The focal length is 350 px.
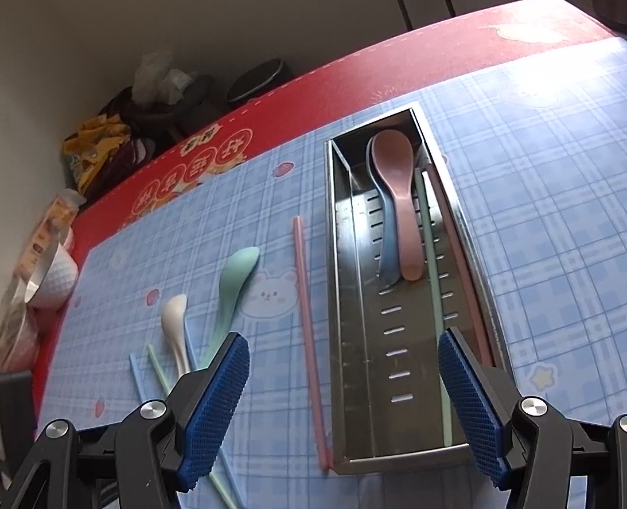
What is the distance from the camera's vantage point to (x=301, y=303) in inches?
11.06

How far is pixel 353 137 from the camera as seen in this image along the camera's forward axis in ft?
1.05

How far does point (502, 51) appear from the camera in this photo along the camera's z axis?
1.135 feet

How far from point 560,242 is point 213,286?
0.32m

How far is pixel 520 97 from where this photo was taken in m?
0.29

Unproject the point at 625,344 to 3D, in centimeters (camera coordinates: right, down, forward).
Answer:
(18.0, 5.4, 14.1)

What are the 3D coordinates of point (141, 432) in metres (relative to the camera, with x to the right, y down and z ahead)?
(-0.040, 0.041, 0.068)

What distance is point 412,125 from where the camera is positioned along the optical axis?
305 millimetres

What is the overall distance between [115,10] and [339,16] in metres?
0.88

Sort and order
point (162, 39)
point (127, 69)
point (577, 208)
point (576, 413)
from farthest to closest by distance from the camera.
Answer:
point (127, 69) > point (162, 39) > point (577, 208) > point (576, 413)

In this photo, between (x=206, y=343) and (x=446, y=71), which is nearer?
(x=206, y=343)

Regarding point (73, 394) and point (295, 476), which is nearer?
point (295, 476)

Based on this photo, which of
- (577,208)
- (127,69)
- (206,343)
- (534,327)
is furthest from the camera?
(127,69)

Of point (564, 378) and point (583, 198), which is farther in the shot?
point (583, 198)

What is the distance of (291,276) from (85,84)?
1.42 metres

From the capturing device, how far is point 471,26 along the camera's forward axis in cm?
41.2

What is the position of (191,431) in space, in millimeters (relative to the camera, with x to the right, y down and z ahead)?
(-30, 42, 73)

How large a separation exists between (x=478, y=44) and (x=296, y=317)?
0.41 m

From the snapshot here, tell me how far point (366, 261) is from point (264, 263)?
10.7 cm

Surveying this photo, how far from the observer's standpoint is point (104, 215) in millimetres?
709

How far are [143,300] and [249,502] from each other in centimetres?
29.5

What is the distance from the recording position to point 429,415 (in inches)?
7.34

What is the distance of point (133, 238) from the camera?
53.5 centimetres
